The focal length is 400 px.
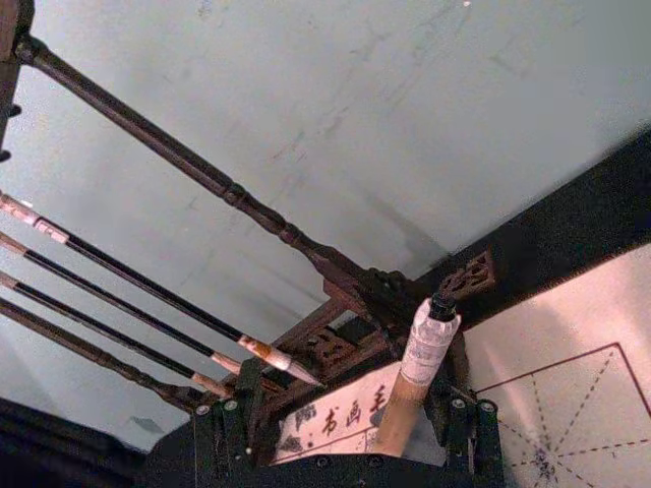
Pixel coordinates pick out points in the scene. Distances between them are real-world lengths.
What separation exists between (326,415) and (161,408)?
19.10 inches

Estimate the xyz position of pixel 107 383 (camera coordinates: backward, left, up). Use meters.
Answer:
(-0.712, 0.387, -0.250)

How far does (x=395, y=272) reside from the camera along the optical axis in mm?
301

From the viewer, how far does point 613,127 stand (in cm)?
28.7

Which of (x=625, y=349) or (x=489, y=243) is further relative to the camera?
(x=489, y=243)

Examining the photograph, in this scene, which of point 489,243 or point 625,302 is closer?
point 625,302

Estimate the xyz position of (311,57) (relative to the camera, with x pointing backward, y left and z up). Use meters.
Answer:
(-0.285, 0.008, 0.134)

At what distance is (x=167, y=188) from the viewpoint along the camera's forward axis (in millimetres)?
388

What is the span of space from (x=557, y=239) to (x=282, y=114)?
0.749 feet

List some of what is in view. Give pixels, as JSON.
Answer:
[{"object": "white-capped handle", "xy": [423, 356]}]

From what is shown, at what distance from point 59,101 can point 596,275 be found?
0.430m

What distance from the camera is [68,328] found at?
23.65 inches

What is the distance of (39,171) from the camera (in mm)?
397

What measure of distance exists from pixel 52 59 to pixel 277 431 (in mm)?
400

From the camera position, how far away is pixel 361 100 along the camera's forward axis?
301mm

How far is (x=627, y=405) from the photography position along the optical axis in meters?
0.195

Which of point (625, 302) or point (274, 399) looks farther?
point (274, 399)

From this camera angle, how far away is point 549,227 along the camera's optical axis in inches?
11.92
